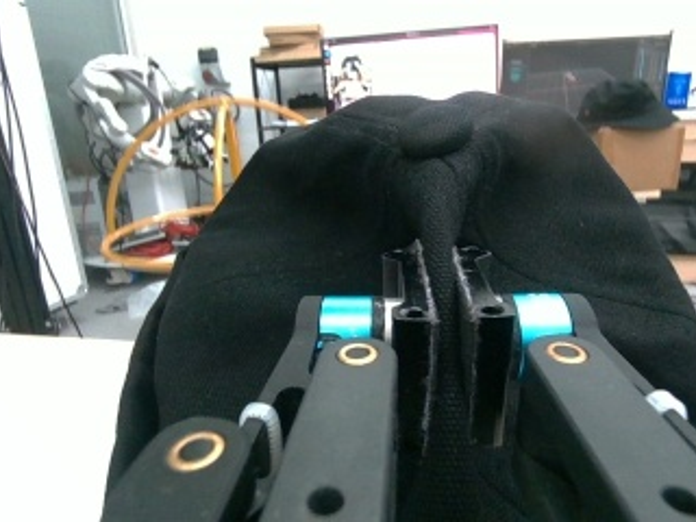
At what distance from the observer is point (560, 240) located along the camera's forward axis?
0.442 feet

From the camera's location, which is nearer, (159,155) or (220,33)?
(159,155)

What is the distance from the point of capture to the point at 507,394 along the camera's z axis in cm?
8.0

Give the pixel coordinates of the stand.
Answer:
(179,172)

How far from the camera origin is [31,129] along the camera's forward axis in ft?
7.482

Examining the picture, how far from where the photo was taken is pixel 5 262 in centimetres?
136.4

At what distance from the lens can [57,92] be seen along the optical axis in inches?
109.25

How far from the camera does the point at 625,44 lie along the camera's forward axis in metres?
1.521

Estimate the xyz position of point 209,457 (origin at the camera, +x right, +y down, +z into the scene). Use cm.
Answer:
(-1.5, 2.2, 5.4)

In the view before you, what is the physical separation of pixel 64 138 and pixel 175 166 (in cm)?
62.5

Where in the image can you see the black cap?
(433,196)

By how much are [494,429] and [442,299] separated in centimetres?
2.6

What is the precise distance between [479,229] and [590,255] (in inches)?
1.28

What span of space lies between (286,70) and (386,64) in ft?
6.158

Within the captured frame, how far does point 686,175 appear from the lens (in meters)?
2.216

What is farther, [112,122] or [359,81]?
[112,122]

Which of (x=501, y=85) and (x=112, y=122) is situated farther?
(x=112, y=122)

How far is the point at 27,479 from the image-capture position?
1.183ft

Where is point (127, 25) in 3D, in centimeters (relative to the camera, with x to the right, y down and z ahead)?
(-146.2, -157.2, 323.7)
